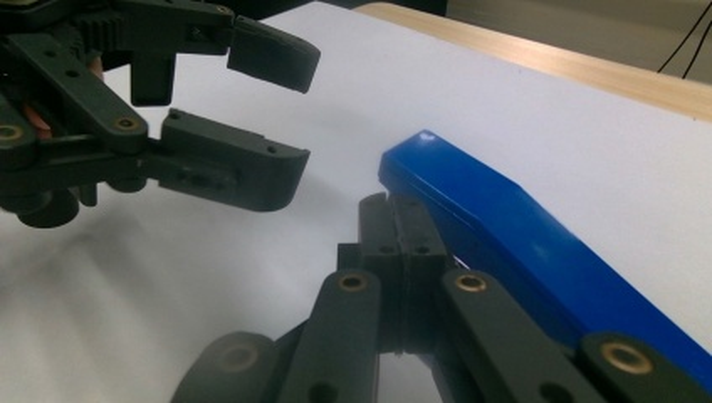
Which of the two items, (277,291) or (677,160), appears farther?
(677,160)

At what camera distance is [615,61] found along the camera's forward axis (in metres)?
1.113

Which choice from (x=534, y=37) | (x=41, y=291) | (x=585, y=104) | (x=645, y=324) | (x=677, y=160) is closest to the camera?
(x=645, y=324)

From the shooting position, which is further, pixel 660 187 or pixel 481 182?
pixel 660 187

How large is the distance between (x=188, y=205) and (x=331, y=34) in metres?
0.247

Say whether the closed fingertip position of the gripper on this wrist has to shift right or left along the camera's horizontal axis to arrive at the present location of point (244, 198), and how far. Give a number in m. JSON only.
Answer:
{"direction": "left", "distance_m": 0.042}

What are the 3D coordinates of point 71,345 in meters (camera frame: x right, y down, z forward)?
(-0.115, 0.059, 0.147)

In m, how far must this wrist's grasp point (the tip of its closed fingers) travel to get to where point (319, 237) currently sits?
0.071

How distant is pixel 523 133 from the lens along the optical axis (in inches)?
8.79

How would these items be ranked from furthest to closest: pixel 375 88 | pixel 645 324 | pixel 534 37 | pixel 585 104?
pixel 534 37 → pixel 375 88 → pixel 585 104 → pixel 645 324

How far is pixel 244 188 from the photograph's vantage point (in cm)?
10.5

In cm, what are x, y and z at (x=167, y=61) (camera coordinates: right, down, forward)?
(-8.0, -5.9, 15.4)

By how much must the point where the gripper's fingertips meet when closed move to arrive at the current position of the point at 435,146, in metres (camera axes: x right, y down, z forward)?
(0.018, -0.025, 0.012)

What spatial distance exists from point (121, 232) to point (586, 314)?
206mm

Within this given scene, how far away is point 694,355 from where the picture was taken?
0.080 m

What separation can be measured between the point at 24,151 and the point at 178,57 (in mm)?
323

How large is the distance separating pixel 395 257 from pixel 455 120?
0.196 m

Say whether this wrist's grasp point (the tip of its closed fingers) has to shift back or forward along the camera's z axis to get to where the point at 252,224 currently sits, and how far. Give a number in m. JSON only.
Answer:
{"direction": "forward", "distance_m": 0.075}

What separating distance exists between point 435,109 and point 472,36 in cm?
19.0

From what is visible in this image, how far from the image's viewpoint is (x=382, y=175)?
0.125 m

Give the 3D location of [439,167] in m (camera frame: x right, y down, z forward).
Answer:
(0.027, -0.011, 0.117)

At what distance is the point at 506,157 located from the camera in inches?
8.23

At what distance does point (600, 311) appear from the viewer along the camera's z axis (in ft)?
0.290

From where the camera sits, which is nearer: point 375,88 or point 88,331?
point 88,331

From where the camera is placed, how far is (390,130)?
0.238m

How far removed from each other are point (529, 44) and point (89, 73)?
1.257ft

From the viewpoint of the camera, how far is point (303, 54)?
0.563 ft
